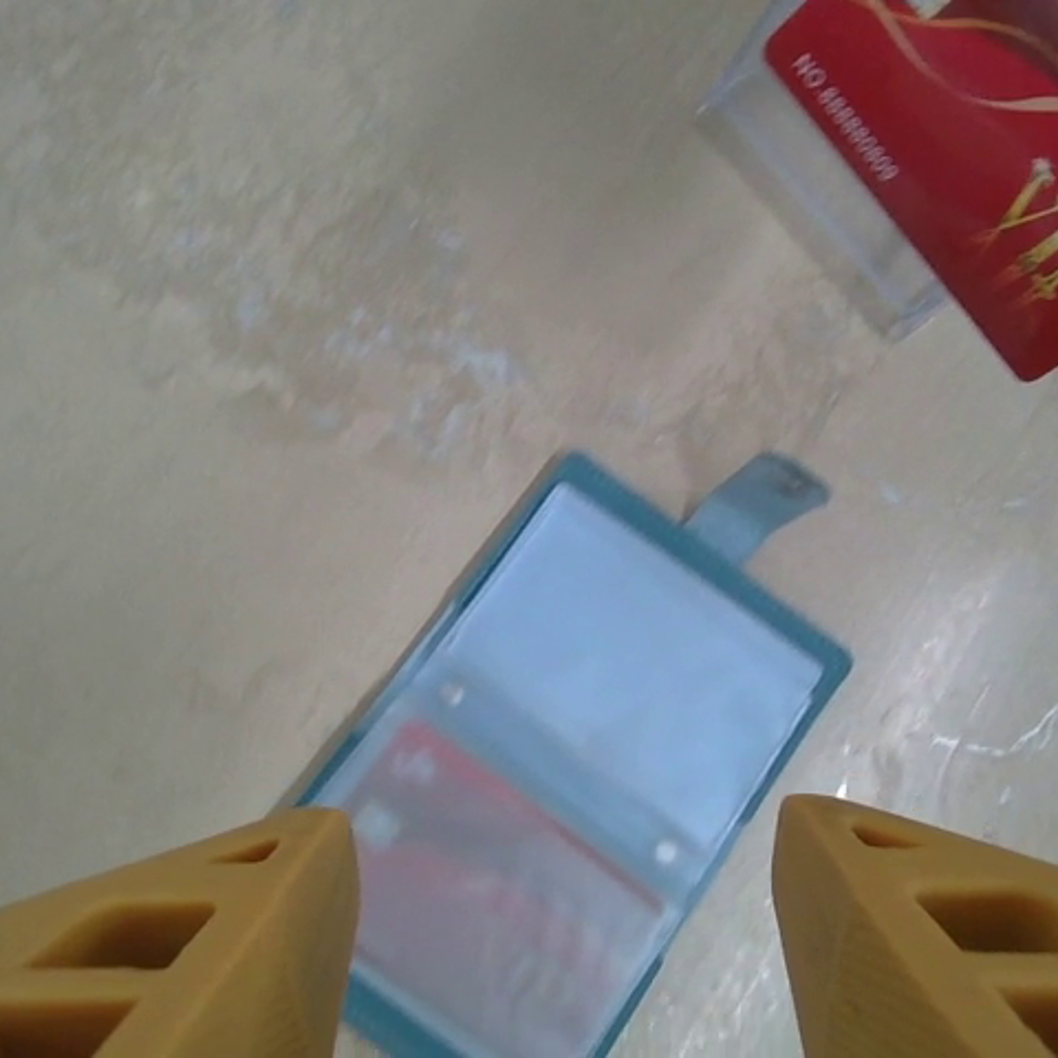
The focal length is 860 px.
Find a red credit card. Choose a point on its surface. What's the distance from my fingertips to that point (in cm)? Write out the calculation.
Where the fingertips would meet: pixel (558, 836), depth ≈ 9.4 cm
Red credit card: pixel (499, 924), depth ≈ 22.6 cm
Ahead = object depth - fingertip depth = 22.6 - 9.4 = 13.2 cm
Right of the fingertips ≈ -1.4 cm
Down from the fingertips ≈ 7.2 cm
Straight-line distance = sqrt(ahead^2 + right^2 + down^2) = sqrt(13.2^2 + (-1.4)^2 + 7.2^2) = 15.1 cm
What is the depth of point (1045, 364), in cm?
16.7
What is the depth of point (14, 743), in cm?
22.1
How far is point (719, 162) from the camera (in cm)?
29.1
